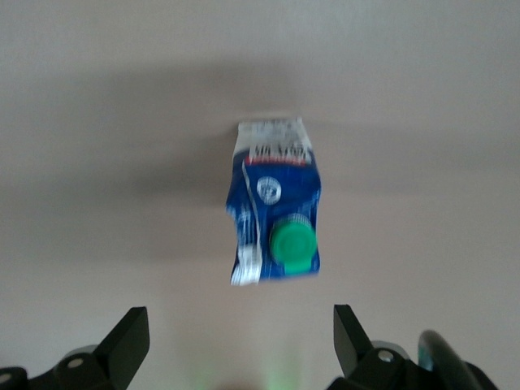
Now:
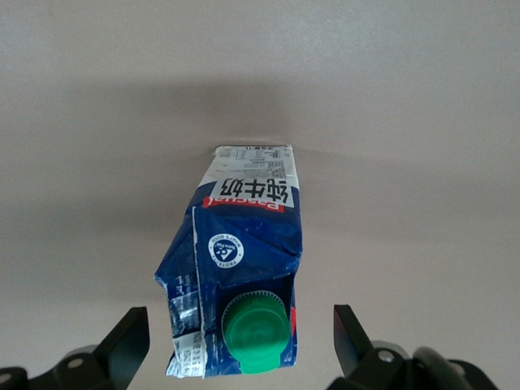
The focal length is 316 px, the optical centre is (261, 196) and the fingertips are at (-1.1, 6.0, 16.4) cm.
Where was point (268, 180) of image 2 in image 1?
[289, 144]
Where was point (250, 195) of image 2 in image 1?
[279, 154]
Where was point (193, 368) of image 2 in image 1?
[252, 271]
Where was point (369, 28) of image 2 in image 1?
[360, 15]
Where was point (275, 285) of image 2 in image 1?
[305, 211]
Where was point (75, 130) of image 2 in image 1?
[114, 116]
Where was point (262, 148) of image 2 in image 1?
[277, 121]
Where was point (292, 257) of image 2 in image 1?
[314, 191]
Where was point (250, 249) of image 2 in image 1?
[285, 187]
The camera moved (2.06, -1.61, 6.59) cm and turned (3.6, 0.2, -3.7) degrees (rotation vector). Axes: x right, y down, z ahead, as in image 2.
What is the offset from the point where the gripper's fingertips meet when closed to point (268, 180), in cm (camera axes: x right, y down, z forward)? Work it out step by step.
In image 1: (289, 144)
Lens distortion: small
With the camera's turn undone = (289, 144) rotated by (-3.6, -0.2, 3.7) degrees = (290, 166)
Parallax in x = 290 - 268 = 22 px
Pixels from centre = 290 - 261 = 29 px
Depth = (focal length * move right - pixels from centre * move ahead) / parallax = (316 * 2.06 - 29 * 6.59) / 22 = (650.96 - 191.11) / 22 = 459.85 / 22 = 20.9 cm
Right of the camera = (x - centre x) * depth / focal length = (268 - 261) * 20.9 / 316 = 0.5 cm
Down from the camera = (y - centre y) * depth / focal length = (180 - 196) * 20.9 / 316 = -1.1 cm
Offset = (right, down, depth) - fingertips = (0.5, -1.1, 20.9) - (-1.1, 6.0, 16.4) = (1.6, -7.1, 4.5) cm
Is that point where the fingertips would close? no
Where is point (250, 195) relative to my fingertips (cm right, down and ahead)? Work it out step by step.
In image 1: (279, 154)
Lens distortion: small
With the camera's turn undone = (279, 154) rotated by (-3.6, -0.2, 3.7) degrees = (280, 175)
Parallax in x = 280 - 250 = 30 px
Pixels from centre = 280 - 261 = 19 px
Depth = (focal length * move right - pixels from centre * move ahead) / parallax = (316 * 2.06 - 19 * 6.59) / 30 = (650.96 - 125.21) / 30 = 525.75 / 30 = 17.5 cm
Right of the camera = (x - centre x) * depth / focal length = (250 - 261) * 17.5 / 316 = -0.6 cm
Down from the camera = (y - centre y) * depth / focal length = (195 - 196) * 17.5 / 316 = -0.1 cm
Offset = (right, down, depth) - fingertips = (-0.6, -0.1, 17.5) - (-1.1, 6.0, 16.4) = (0.5, -6.1, 1.1) cm
Is that point where the fingertips would close? no
